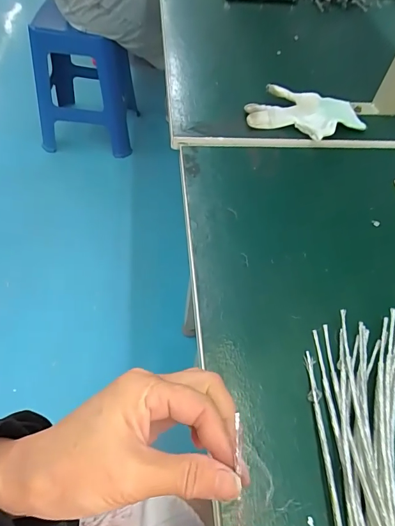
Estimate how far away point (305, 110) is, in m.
0.51
